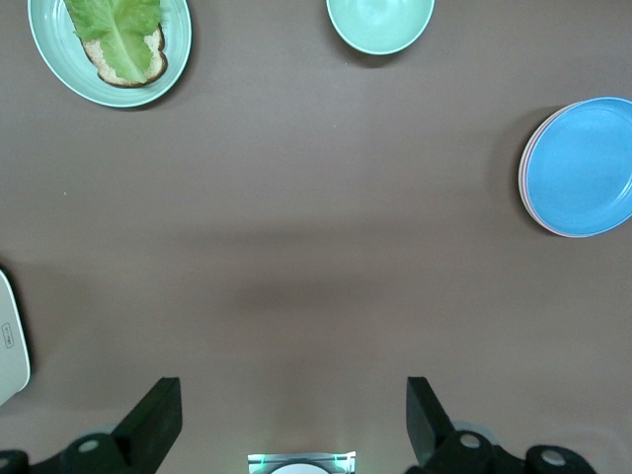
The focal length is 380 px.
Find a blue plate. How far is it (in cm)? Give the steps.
Pixel: (578, 168)
Endpoints: (577, 104), (577, 236)
Span in pixels = 236 - 104 = 132 px
Actual span ≈ 19.5 cm
Distance = focal length · actual span / span in pixels = 380 · 19.5 / 132 = 56.1 cm
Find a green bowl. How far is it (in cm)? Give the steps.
Pixel: (378, 27)
Endpoints: (335, 27), (425, 27)
Span in pixels = 425 - 335 = 90 px
Actual span ≈ 11.2 cm
Distance = focal length · actual span / span in pixels = 380 · 11.2 / 90 = 47.3 cm
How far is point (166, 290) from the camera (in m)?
0.60
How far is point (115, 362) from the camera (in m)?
0.63
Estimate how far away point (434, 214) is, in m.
0.59
